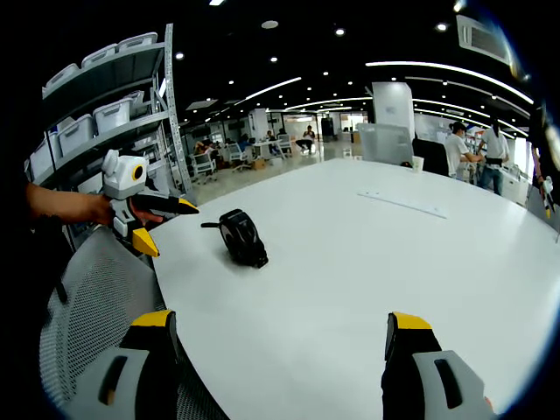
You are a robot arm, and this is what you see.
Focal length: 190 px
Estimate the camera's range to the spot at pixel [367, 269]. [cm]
27 centimeters.
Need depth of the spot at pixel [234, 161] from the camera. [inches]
200 inches.
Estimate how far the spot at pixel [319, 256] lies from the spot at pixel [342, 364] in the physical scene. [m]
0.19 meters.
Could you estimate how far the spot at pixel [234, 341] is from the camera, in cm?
19 centimeters.
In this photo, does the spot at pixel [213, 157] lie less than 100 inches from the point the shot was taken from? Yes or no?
No.
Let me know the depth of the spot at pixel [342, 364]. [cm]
15 centimeters.
